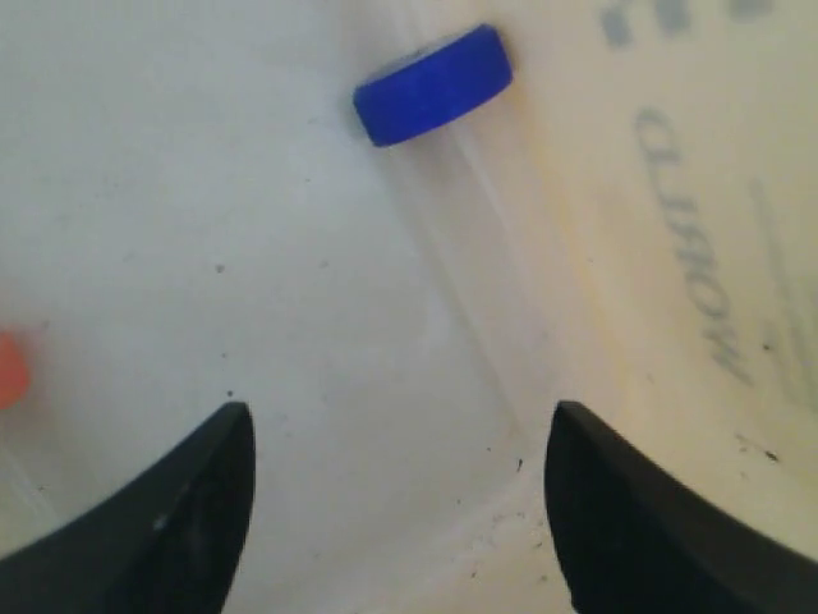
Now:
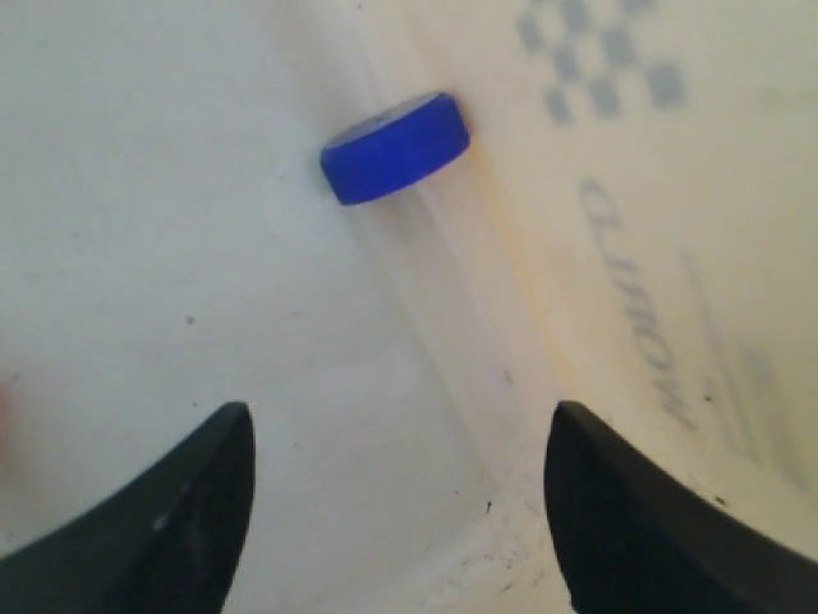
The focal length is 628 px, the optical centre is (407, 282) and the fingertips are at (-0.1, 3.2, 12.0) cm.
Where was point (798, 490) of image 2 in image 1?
out of view
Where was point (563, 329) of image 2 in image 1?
[606, 281]
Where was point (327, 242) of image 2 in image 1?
[358, 189]
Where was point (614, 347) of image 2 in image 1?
[662, 298]
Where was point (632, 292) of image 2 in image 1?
[686, 233]
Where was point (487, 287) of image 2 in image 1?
[525, 236]
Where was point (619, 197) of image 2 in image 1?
[681, 125]
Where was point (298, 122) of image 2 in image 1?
[329, 60]
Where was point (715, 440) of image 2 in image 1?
[772, 393]
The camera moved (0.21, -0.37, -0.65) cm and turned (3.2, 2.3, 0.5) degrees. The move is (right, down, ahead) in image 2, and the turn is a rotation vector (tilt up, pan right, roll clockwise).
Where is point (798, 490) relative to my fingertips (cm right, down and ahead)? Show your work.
Same point in image 1: out of view, so can't triangulate
Depth: about 10.9 cm
Right of the camera = (x - centre x) * depth / focal length = (798 - 407) * 10.9 / 628 = 6.8 cm
Down from the camera = (y - centre y) * depth / focal length = (490 - 282) * 10.9 / 628 = 3.6 cm
Offset = (right, down, depth) - fingertips = (6.8, 3.6, 10.9) - (-0.1, 3.2, 12.0) = (6.9, 0.4, -1.1) cm
Between the fingers? no
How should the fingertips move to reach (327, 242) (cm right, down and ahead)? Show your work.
Same point in image 1: (358, 189)
Lens distortion: small
With the camera's turn undone = (358, 189) rotated by (-3.2, -2.3, -0.5) degrees = (332, 225)
Shift in y = 225 - 242 = -17 px
Pixels from centre = 225 - 282 = -57 px
Depth = (focal length * move down - pixels from centre * move ahead) / shift = (628 * (-0.37) - (-57) * (-0.65)) / (-17) = (-232.36 - 37.05) / (-17) = -269.41 / (-17) = 15.8 cm
Right of the camera = (x - centre x) * depth / focal length = (327 - 407) * 15.8 / 628 = -2.0 cm
Down from the camera = (y - centre y) * depth / focal length = (242 - 282) * 15.8 / 628 = -1.0 cm
Offset = (right, down, depth) - fingertips = (-2.0, -1.0, 15.8) - (-0.1, 3.2, 12.0) = (-1.9, -4.2, 3.8) cm
Between the fingers? no
